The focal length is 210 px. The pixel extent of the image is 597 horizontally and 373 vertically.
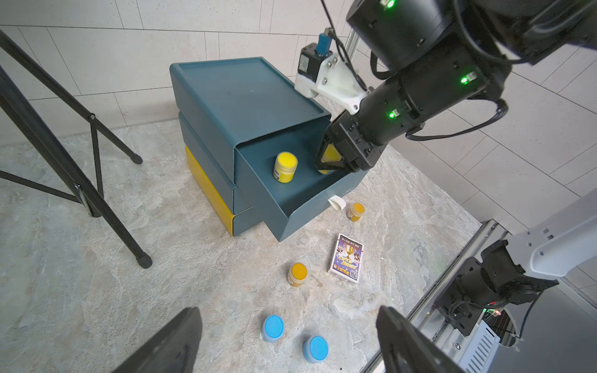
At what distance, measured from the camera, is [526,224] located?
54.9 centimetres

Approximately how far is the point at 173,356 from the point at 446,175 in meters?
0.799

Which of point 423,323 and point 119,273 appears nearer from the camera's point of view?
point 119,273

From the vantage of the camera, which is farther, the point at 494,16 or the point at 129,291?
the point at 129,291

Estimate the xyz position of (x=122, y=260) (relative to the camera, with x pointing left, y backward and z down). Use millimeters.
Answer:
(281, -350, 102)

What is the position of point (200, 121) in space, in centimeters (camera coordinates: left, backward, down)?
(12.6, -29.3, -9.7)

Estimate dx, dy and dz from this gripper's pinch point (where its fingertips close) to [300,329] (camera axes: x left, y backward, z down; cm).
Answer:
(-1.7, -25.5, 16.1)

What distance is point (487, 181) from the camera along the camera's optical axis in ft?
1.917

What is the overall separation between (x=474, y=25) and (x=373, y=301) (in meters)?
0.400

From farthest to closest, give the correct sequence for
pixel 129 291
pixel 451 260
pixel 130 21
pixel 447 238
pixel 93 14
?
pixel 447 238 > pixel 451 260 > pixel 130 21 > pixel 93 14 > pixel 129 291

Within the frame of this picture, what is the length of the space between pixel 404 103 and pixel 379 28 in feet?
0.230

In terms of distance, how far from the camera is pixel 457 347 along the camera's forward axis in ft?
1.263

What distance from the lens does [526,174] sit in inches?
20.57

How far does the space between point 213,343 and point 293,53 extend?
28.98 inches

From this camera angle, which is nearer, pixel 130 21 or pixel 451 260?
pixel 130 21

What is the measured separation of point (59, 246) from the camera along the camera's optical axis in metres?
0.342

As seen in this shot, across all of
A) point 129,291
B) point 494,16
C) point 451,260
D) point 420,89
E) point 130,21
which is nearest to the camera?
point 494,16

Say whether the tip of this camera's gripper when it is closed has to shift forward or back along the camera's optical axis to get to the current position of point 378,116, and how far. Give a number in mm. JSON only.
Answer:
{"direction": "forward", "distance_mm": 131}

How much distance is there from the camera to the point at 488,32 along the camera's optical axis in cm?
15.4

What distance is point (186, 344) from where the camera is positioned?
0.081m

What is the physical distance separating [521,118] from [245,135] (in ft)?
2.190

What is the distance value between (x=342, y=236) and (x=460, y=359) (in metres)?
0.284

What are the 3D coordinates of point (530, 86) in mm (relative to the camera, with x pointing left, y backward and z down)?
(-551, -479, -233)

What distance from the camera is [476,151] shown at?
58.2 cm

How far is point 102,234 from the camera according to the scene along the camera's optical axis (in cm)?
36.6

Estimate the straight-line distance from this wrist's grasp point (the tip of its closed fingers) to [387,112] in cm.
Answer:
20.8

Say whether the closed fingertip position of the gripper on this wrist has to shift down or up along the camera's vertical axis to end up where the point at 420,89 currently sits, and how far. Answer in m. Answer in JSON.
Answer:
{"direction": "up", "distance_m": 0.142}
